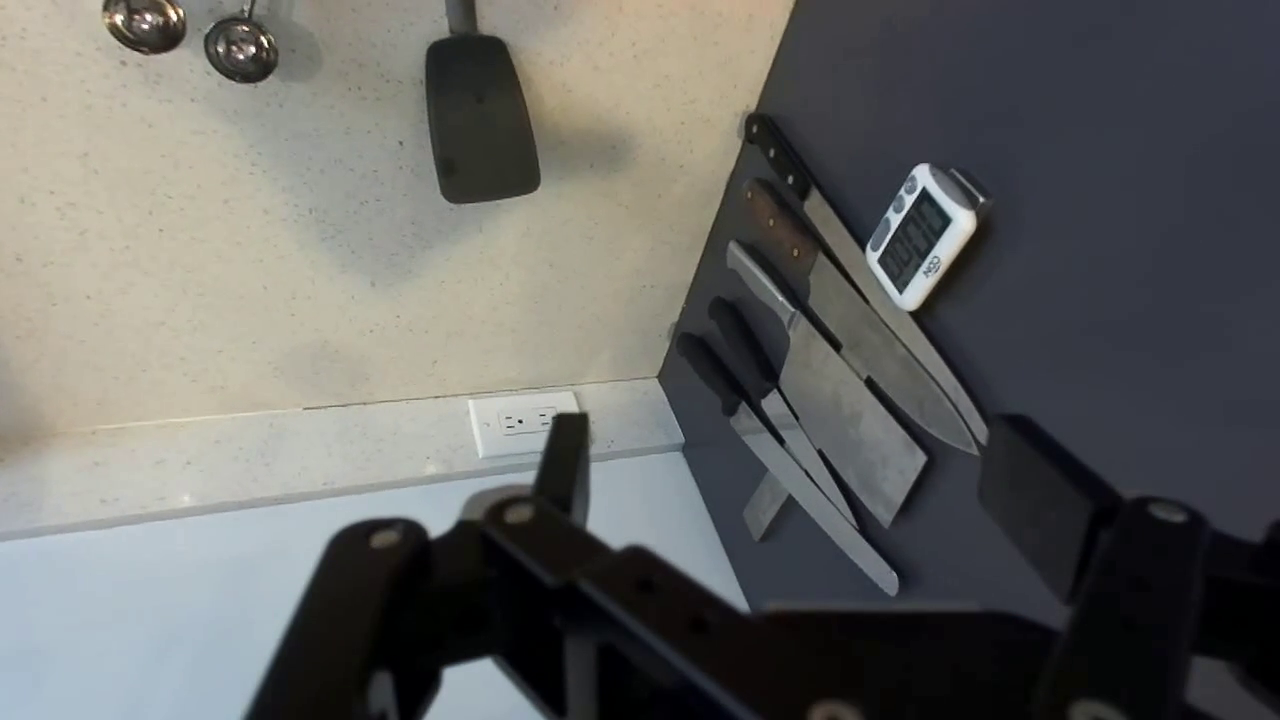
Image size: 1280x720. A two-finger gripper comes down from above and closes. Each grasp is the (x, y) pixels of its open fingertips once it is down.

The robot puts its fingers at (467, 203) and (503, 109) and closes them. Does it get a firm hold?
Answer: No

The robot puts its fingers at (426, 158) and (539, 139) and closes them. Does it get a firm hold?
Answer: Yes

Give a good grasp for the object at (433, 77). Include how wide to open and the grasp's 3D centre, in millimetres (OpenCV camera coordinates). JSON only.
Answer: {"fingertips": [[424, 164], [538, 130]], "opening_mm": 90, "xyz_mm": [-124, -164, 557]}

